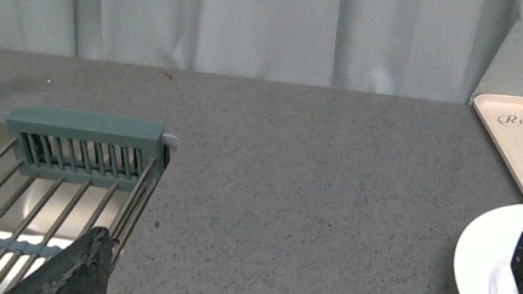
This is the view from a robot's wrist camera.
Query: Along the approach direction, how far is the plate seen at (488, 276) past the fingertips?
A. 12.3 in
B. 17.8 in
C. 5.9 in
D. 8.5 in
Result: D
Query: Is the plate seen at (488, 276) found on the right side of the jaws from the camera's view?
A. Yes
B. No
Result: A
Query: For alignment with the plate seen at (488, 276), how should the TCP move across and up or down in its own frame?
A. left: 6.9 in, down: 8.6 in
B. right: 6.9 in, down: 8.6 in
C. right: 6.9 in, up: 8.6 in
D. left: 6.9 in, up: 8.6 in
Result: B
